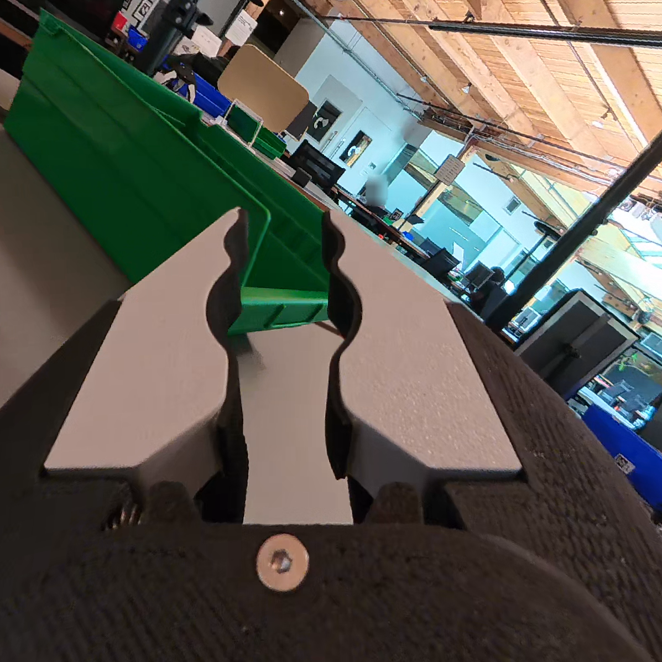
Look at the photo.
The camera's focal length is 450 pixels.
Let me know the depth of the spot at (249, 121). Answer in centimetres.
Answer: 175.2 centimetres.
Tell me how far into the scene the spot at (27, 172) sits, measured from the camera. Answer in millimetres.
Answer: 302 millimetres.
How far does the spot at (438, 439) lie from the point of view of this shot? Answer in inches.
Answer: 2.9 inches.
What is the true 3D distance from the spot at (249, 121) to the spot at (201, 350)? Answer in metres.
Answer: 1.935 metres.
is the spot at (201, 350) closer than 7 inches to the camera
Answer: Yep.
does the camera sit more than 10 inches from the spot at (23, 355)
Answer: Nope.
